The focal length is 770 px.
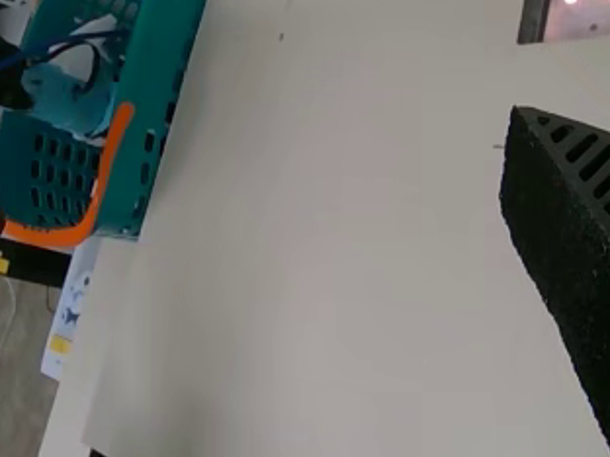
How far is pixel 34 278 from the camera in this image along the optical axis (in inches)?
61.42

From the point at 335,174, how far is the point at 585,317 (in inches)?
18.72

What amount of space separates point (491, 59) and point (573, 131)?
0.410 meters

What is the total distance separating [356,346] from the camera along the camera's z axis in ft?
1.703

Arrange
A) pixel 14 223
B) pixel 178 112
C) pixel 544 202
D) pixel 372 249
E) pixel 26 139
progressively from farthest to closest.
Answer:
pixel 26 139 > pixel 14 223 > pixel 178 112 > pixel 372 249 > pixel 544 202

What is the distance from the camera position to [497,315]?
17.83 inches

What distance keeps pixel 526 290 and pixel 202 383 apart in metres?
0.283

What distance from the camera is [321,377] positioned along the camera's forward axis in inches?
21.00

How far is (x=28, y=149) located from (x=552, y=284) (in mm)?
875

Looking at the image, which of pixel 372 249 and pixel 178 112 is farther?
pixel 178 112

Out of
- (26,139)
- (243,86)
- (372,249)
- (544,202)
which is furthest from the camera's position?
(26,139)

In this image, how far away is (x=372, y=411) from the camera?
499 millimetres

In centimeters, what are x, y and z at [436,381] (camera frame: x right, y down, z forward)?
(7.9, 9.0, 47.0)

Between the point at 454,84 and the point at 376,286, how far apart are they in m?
0.145

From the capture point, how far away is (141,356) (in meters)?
0.682

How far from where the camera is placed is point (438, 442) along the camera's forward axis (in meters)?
0.461

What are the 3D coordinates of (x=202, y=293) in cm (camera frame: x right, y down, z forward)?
(-8.5, 5.3, 64.4)

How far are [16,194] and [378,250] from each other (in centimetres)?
52.7

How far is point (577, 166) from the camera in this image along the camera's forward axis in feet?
0.330

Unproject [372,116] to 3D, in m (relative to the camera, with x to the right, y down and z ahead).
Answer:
(0.049, -0.083, 0.557)

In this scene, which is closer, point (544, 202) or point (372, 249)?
point (544, 202)

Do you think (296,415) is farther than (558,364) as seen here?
Yes

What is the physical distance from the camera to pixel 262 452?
0.555 m
